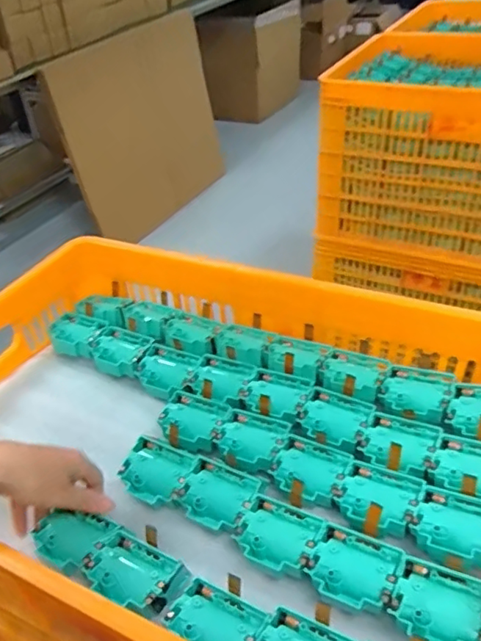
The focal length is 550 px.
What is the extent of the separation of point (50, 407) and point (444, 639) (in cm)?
49.9

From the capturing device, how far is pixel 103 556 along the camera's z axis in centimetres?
48.2

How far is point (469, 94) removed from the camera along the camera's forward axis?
125.7 centimetres

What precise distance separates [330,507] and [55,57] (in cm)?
198.2

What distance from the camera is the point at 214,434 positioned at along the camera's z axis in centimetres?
61.5

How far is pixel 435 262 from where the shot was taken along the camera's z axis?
4.948ft

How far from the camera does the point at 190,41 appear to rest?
96.69 inches

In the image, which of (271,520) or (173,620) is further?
(271,520)

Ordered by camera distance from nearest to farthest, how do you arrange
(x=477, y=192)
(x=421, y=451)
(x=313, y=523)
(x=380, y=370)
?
(x=313, y=523) < (x=421, y=451) < (x=380, y=370) < (x=477, y=192)

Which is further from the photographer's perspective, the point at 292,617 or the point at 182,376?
the point at 182,376

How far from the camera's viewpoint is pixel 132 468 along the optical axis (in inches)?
22.64

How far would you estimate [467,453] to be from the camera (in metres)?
0.562

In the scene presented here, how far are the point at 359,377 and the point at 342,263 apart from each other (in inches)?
40.23

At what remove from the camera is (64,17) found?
1980 mm

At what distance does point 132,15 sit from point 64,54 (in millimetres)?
381

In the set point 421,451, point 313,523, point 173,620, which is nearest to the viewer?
point 173,620

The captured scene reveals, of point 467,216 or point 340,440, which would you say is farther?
point 467,216

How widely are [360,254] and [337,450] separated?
3.594ft

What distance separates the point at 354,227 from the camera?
156.6 centimetres

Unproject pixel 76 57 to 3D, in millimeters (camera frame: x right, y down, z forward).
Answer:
(-604, -942, 2097)

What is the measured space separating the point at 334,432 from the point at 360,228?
1.042 meters

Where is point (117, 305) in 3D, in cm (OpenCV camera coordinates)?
(-18.4, -1.9, 81.9)

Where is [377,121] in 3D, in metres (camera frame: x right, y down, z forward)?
(0.310, -0.447, 1.353)
